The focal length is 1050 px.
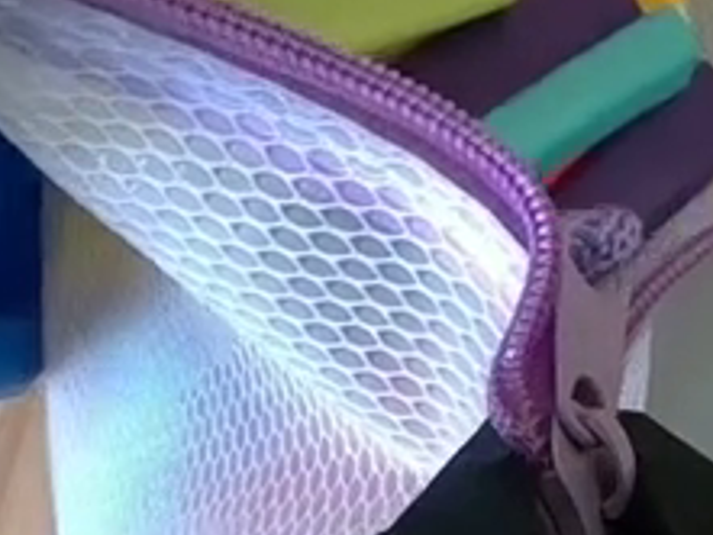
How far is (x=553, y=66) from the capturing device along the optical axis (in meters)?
0.258

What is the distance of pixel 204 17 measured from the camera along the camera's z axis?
0.355ft

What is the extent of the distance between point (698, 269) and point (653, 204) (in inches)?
1.49

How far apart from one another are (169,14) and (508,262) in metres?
0.043

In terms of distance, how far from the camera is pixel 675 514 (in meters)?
0.078

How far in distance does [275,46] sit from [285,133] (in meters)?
0.010

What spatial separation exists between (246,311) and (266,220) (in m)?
0.018

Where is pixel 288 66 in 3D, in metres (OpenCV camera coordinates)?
(-0.007, -0.021, 0.108)

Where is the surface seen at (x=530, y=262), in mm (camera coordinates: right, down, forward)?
(17, 0, 102)

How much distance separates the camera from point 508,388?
9.4 cm

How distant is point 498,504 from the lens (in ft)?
0.265

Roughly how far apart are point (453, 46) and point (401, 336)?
0.150 m

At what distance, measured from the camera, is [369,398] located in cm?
13.5

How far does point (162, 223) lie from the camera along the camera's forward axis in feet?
0.428

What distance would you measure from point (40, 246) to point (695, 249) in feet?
0.570

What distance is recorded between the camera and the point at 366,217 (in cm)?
11.7

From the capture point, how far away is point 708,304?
0.295 metres

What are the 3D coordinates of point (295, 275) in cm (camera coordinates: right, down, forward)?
(-0.7, 0.1, 12.7)

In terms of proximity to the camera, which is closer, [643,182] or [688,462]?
[688,462]
